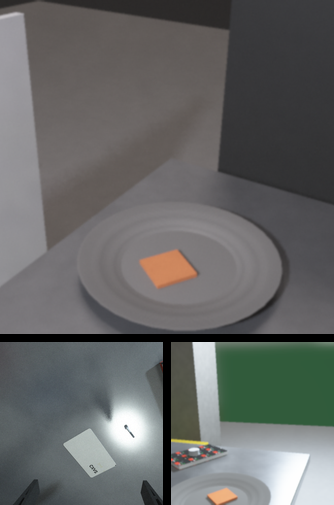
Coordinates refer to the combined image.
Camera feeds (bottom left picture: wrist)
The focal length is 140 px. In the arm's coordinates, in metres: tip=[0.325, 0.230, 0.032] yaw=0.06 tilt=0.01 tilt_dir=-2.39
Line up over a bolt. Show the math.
Bolt: pixel (127, 428)
Spot straight below the gripper: (91, 441)
Gap right in the picture: about 0.055 m
Gap up in the picture: about 0.026 m
Picture right, in the arm's axes = (cos(yaw), sin(yaw)) = (cos(0.06), sin(0.06)) = (0.998, 0.060)
Picture up, in the arm's axes = (-sin(yaw), cos(yaw)) = (-0.060, 0.998)
Move = gap right * picture right + gap up * picture up = 0.055 * (0.998, 0.060) + 0.026 * (-0.060, 0.998) = (0.053, 0.029) m
New position = tip + move = (0.325, 0.230) + (0.053, 0.029) = (0.378, 0.259) m
Length of the move = sqrt(0.053^2 + 0.029^2) = 0.060 m
Lined up to begin with (within 0.02 m)? 0.060 >= 0.02, so no
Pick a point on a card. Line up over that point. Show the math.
Card: pixel (89, 453)
Spot straight below the gripper: (91, 441)
Gap right in the picture: about -0.002 m
Gap up in the picture: about -0.023 m
Picture right, in the arm's axes = (cos(yaw), sin(yaw)) = (cos(0.06), sin(0.06)) = (0.998, 0.060)
Picture up, in the arm's axes = (-sin(yaw), cos(yaw)) = (-0.060, 0.998)
Move = gap right * picture right + gap up * picture up = -0.002 * (0.998, 0.060) + (-0.023) * (-0.060, 0.998) = (-0.001, -0.023) m
New position = tip + move = (0.325, 0.230) + (-0.001, -0.023) = (0.324, 0.207) m
Length of the move = sqrt((-0.001)^2 + (-0.023)^2) = 0.023 m
Lined up to begin with (within 0.02 m)? 0.023 >= 0.02, so no
